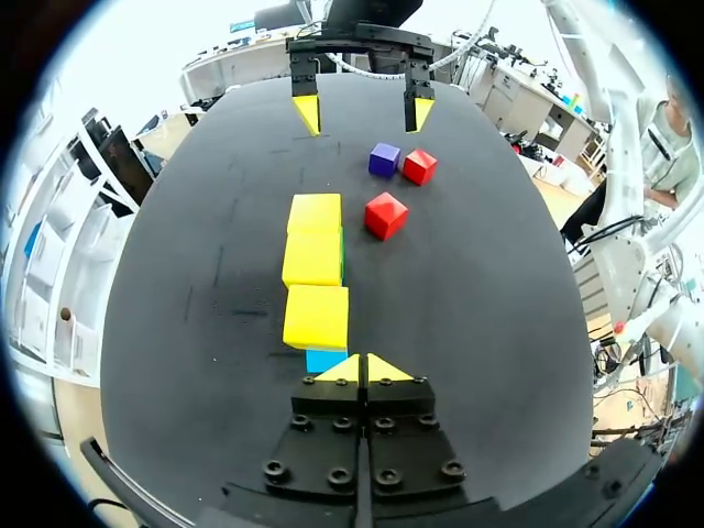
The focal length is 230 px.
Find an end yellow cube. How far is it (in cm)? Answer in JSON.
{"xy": [314, 211], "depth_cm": 13.9}
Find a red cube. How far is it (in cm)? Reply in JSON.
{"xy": [385, 213], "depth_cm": 21.4}
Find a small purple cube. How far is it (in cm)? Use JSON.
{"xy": [385, 156], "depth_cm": 25.1}
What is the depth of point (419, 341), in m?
0.194
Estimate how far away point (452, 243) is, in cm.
24.0
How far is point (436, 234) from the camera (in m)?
0.244
